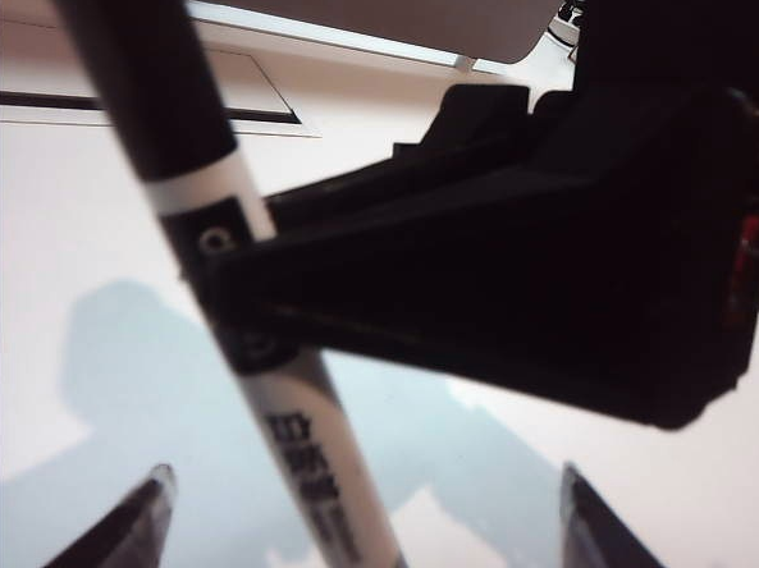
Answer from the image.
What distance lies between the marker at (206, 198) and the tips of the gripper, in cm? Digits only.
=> 5.3
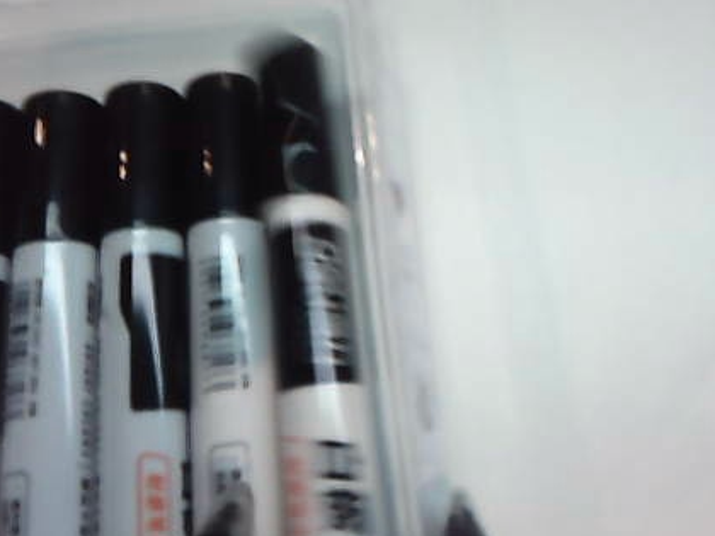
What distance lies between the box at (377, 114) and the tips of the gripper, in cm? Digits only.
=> 9.3
